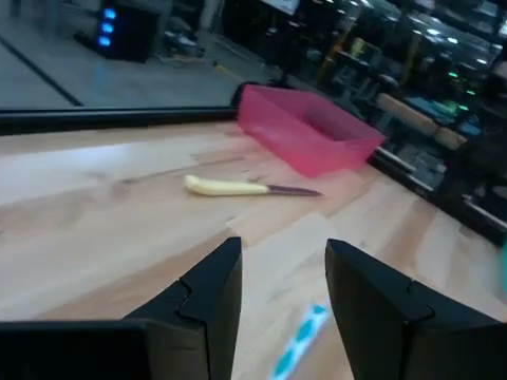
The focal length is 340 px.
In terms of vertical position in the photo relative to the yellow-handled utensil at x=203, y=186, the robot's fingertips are further down.
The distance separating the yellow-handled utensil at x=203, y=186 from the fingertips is 0.265 meters.
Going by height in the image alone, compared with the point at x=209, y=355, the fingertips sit higher.
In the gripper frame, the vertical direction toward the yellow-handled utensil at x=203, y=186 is down.
